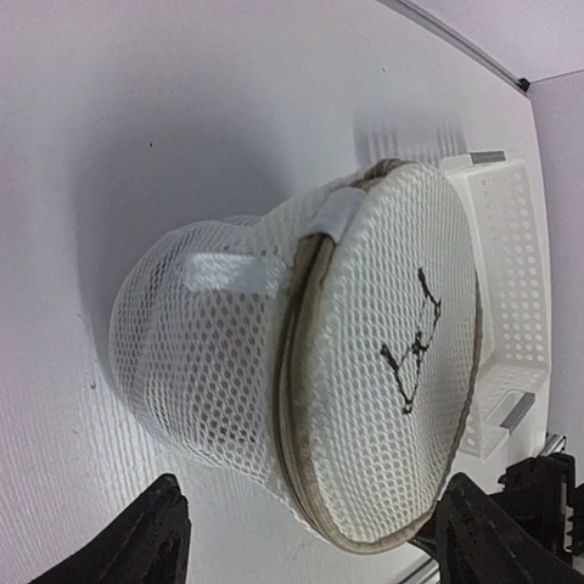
How far ahead of your fingertips is the small black drawing, counting only the way the gripper faces?
[A] 8.2 cm [B] 15.0 cm
Answer:
[A] 8.2 cm
Give the lateral move that would center the gripper on the small black drawing.
[A] left: 4.4 cm [B] right: 4.4 cm
Answer:
[B] right: 4.4 cm
